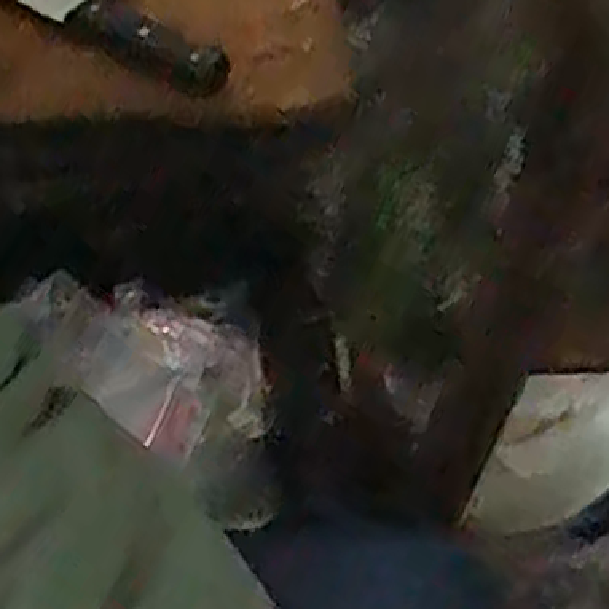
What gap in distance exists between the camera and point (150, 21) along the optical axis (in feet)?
2.004

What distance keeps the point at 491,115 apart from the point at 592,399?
22.7 cm

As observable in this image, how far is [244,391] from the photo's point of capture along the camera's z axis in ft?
2.080

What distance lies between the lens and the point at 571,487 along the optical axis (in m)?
0.920

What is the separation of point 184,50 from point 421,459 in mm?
377

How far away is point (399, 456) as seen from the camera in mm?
820

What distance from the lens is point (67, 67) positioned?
2.069ft

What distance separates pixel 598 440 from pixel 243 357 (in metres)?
0.372

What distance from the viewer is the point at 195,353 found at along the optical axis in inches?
24.72

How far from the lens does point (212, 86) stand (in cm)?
59.3

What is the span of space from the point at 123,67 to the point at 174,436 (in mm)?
230

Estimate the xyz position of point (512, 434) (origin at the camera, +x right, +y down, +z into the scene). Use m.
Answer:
(0.163, 0.102, 0.824)

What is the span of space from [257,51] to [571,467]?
46.1 centimetres

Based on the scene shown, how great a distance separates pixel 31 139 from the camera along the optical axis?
2.152 feet

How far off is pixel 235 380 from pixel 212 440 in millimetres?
48

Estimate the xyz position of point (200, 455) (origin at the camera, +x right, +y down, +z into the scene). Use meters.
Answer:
(-0.067, 0.096, 0.656)

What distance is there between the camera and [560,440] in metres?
0.846

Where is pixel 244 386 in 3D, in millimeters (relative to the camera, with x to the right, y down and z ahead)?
(-37, 50, 632)
